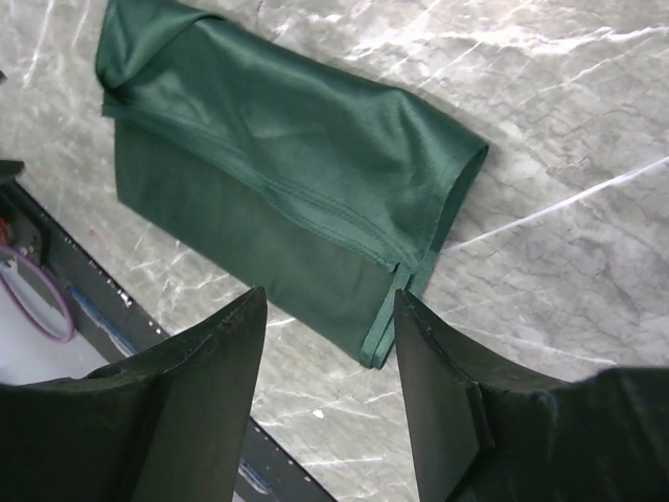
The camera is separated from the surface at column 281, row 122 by 22.4 cm.
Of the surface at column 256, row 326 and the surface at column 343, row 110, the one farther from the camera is the surface at column 343, row 110.
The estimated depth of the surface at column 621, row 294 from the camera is 18.7 cm.
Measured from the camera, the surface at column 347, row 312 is 25.4 cm away.
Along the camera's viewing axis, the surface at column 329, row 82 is 20.3 cm out.
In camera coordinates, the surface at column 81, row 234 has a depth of 39.8 cm.
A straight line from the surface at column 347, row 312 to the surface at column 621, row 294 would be 14.3 cm long.
